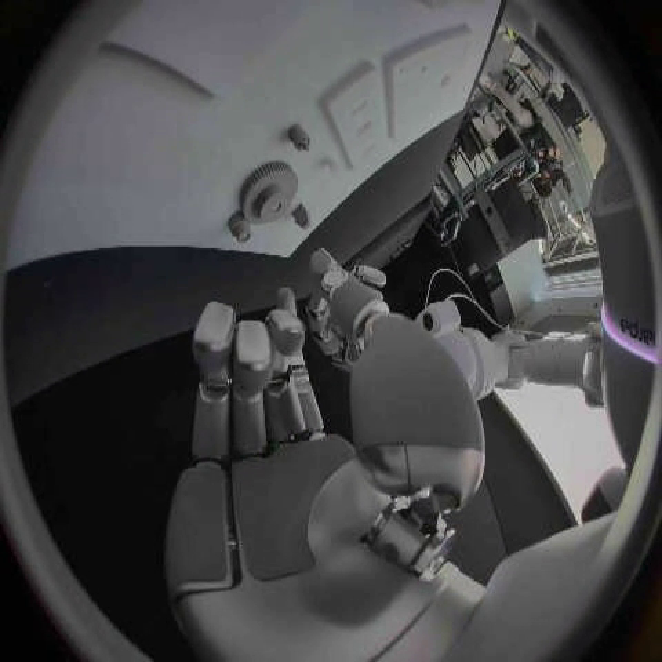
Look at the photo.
**How far does the toothed gear seen at (x=269, y=192) lie from the point of view of this shot?**
Approximately 14.5 centimeters.

**how much further is the spot at pixel (x=297, y=193) than the spot at pixel (x=184, y=257) from the cam**
Approximately 3.6 centimeters.

**In this picture, how far from the camera is the spot at pixel (x=237, y=181)?**
Approximately 12.8 centimeters.

**Give the 3D distance separating the spot at pixel (x=184, y=257) and the toothed gear seen at (x=269, y=192).**
Approximately 10.6 centimeters.

